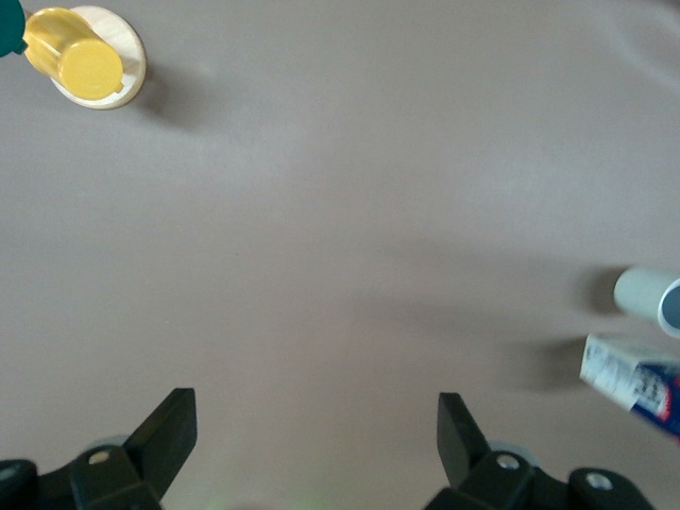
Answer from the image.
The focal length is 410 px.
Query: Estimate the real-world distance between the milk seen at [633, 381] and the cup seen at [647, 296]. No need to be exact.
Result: roughly 12 cm
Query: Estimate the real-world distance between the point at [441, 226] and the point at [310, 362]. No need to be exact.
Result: roughly 29 cm
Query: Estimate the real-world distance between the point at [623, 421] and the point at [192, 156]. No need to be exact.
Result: roughly 81 cm
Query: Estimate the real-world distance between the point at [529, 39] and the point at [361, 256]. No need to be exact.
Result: roughly 39 cm
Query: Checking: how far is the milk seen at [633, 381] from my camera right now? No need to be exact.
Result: roughly 56 cm
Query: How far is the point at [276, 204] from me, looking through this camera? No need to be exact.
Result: roughly 61 cm
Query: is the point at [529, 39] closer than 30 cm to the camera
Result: no
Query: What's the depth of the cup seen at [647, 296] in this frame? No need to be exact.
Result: roughly 58 cm
